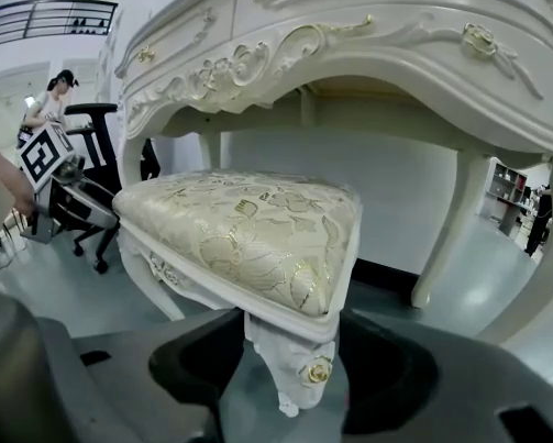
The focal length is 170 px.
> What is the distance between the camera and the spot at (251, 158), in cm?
67.2 cm
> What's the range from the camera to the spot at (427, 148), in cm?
35.2 cm
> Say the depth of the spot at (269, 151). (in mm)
616 mm
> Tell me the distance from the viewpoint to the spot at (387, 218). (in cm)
48.3 cm
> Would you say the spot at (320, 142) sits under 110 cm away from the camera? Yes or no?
yes
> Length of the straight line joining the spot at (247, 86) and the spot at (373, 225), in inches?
21.3 in
